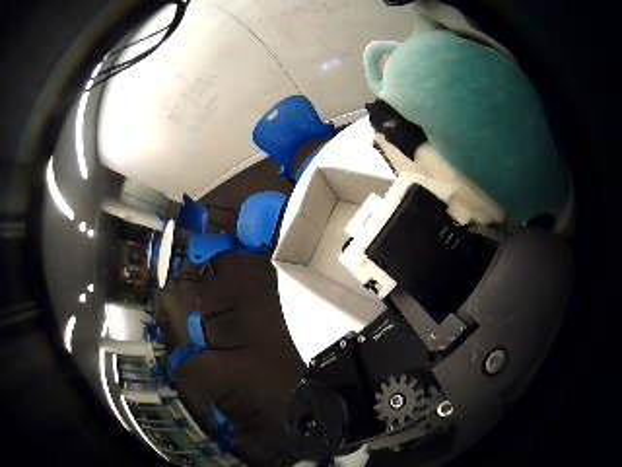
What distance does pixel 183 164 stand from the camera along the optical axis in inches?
78.35

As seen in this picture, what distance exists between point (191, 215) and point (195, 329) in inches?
51.23

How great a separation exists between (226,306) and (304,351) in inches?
73.07

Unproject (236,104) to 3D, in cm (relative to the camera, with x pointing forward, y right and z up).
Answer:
(124.1, -84.3, 147.4)

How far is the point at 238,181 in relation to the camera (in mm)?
2385

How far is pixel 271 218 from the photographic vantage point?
990 millimetres

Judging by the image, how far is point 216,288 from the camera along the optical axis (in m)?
1.865

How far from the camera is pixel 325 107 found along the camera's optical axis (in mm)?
1337

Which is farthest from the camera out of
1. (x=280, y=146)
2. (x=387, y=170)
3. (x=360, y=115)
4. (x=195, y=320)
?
(x=360, y=115)

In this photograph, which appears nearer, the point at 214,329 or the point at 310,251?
the point at 310,251

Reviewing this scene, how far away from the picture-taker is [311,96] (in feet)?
3.927

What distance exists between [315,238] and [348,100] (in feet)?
5.617

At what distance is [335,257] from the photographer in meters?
0.379

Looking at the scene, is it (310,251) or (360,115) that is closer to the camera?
(310,251)

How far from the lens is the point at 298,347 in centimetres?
35.8

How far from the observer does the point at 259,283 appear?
153.9 cm

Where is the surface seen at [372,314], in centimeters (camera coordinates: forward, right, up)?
(21.2, 10.8, -14.2)

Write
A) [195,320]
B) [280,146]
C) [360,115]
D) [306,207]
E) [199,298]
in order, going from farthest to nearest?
[199,298] > [360,115] > [195,320] > [280,146] > [306,207]

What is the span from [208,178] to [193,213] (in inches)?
64.05

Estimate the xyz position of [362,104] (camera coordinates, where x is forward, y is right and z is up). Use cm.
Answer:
(123.6, 60.6, 140.5)

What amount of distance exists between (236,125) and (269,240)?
5.645 feet

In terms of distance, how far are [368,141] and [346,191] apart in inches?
10.28
